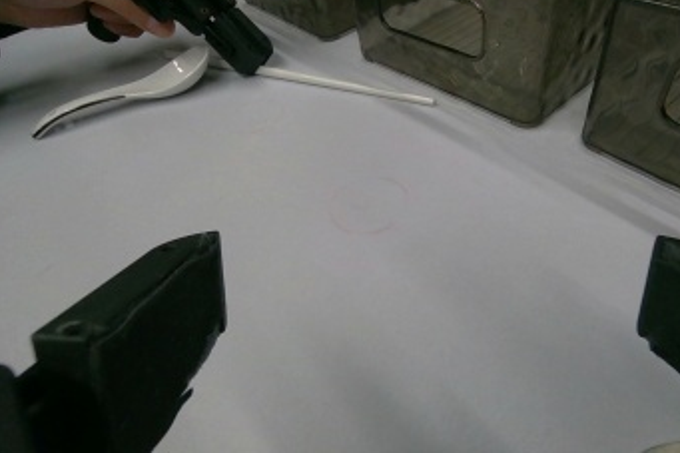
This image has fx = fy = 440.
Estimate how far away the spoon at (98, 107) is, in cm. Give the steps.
Real span ~ 13.2 cm
Opposite edges: (33, 136), (207, 61)
Apparent span = sqrt((207 - 33)**2 + (136 - 61)**2) = 189 px
Depth = focal length * real span / apparent span = 440 * 13.2 / 189 = 30.7 cm
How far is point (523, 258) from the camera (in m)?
0.181
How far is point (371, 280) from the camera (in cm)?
18.5
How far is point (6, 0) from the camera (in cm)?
28.6
